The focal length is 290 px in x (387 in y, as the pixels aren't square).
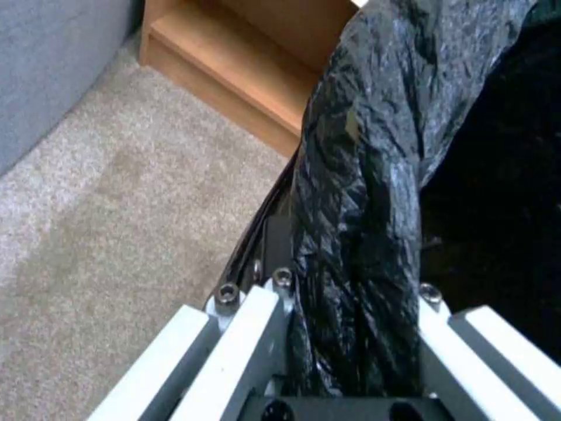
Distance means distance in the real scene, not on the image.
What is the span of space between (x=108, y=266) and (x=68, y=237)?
0.054 metres

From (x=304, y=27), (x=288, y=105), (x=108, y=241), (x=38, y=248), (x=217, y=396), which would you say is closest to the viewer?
(x=217, y=396)

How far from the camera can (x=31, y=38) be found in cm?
31.4

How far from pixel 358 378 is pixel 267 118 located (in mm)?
573

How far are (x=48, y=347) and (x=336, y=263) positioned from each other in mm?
329

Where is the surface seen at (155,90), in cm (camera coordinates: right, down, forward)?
(-24.7, -17.5, 56.5)

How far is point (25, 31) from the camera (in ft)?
0.994

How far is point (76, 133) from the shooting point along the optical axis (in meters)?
0.428

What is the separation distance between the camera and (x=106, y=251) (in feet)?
1.173

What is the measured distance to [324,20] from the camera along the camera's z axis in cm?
75.3

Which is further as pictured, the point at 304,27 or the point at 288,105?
the point at 304,27

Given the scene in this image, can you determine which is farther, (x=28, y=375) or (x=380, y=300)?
(x=28, y=375)

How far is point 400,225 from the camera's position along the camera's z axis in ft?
0.262

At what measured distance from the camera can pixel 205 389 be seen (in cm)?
6.1

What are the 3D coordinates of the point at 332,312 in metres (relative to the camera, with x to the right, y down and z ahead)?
(0.016, 0.024, 0.086)

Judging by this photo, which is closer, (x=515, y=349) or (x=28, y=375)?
(x=515, y=349)

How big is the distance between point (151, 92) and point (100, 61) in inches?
3.60

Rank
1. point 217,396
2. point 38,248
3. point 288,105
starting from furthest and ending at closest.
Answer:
1. point 288,105
2. point 38,248
3. point 217,396

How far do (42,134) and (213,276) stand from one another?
27.6 cm

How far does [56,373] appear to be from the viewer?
0.903 ft

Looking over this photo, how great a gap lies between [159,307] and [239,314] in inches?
12.39

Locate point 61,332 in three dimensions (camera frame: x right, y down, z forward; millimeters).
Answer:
(-227, 97, 293)

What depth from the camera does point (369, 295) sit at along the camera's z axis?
82 millimetres
